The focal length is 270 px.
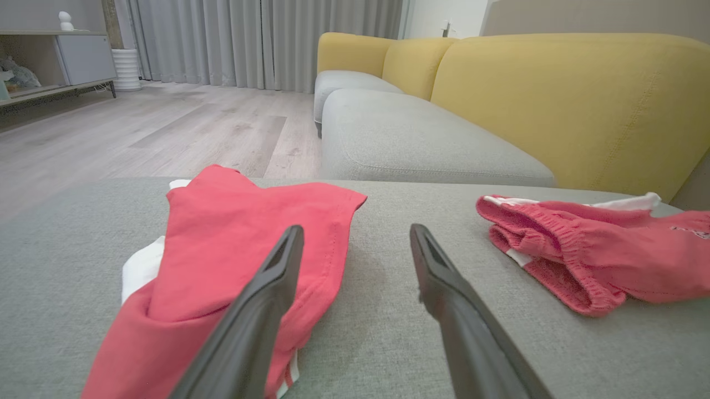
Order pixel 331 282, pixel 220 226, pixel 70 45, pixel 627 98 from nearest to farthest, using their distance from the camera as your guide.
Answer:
pixel 331 282, pixel 220 226, pixel 627 98, pixel 70 45

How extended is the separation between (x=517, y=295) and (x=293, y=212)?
0.626ft

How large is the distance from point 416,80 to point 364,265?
175.2 centimetres

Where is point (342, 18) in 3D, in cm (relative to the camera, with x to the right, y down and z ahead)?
(-15.1, -221.4, 304.7)

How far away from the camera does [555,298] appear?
8.56 inches

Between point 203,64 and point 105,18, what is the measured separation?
3.204 feet

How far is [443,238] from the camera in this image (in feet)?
0.895

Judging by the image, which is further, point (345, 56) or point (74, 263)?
point (345, 56)

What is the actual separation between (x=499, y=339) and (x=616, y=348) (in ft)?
0.680

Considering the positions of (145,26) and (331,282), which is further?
(145,26)

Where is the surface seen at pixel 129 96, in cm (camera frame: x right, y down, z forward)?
(-199.7, -102.3, 230.5)

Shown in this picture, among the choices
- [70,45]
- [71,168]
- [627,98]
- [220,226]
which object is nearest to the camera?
[220,226]

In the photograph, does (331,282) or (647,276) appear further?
(647,276)

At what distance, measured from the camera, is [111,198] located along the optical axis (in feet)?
1.009

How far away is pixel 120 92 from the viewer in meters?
2.369

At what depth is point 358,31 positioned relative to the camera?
10.253 ft

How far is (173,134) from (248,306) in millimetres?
1877

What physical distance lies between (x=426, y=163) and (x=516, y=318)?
444 millimetres

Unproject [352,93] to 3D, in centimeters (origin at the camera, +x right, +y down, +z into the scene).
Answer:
(-1.5, -56.0, 127.5)

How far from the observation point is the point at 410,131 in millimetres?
719

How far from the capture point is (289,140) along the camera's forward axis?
1701mm

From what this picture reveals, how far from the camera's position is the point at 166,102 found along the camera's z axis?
223.3cm

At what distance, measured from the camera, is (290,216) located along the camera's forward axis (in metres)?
0.200
